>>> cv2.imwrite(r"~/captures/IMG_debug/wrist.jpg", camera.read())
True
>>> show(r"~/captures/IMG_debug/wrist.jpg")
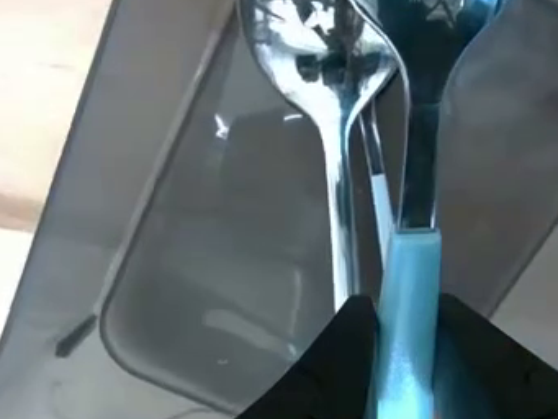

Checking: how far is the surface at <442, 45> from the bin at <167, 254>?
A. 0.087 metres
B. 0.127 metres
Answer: B. 0.127 metres
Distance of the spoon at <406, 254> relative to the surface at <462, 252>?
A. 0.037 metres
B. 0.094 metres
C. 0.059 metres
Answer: B. 0.094 metres
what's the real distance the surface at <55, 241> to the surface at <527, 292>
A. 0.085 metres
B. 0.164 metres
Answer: B. 0.164 metres
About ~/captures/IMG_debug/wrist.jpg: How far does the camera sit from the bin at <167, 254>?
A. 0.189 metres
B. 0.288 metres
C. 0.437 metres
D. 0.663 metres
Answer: A. 0.189 metres
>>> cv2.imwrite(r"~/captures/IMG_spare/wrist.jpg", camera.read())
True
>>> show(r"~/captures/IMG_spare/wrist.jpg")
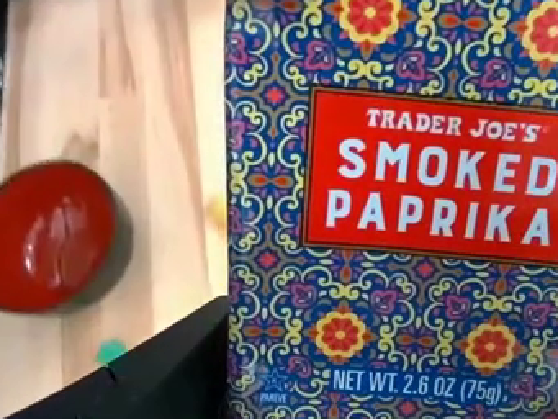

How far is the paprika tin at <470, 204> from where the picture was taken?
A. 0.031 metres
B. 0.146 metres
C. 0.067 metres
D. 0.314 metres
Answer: C. 0.067 metres
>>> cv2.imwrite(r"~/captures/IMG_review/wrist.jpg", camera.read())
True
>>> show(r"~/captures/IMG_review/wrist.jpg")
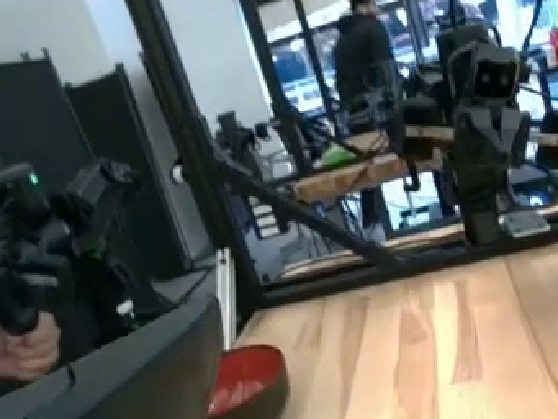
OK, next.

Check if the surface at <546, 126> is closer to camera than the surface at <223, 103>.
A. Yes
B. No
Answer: A. Yes
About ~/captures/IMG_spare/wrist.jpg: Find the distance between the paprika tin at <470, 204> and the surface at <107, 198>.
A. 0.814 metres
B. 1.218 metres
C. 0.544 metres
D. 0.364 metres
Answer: D. 0.364 metres
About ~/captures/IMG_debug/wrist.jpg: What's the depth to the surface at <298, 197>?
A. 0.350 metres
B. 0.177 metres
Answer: B. 0.177 metres
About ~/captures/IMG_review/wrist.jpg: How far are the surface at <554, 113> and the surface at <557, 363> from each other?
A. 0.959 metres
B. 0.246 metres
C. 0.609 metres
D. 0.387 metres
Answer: B. 0.246 metres
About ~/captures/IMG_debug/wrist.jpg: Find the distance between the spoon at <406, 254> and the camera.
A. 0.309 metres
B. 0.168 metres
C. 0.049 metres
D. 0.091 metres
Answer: D. 0.091 metres
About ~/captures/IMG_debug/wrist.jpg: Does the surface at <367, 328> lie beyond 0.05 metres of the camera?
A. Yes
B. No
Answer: A. Yes
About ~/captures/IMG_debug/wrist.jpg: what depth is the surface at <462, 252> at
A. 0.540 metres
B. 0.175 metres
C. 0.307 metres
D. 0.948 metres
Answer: B. 0.175 metres
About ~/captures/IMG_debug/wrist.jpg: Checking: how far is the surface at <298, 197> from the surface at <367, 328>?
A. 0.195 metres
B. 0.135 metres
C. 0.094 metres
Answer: C. 0.094 metres
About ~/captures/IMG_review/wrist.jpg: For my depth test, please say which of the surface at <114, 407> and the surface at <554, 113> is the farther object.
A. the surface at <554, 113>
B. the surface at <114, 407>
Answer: A. the surface at <554, 113>
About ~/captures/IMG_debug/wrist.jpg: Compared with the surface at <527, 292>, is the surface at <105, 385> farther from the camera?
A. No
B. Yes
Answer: B. Yes
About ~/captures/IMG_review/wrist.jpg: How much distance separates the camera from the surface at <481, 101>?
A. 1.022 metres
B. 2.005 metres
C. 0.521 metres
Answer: C. 0.521 metres
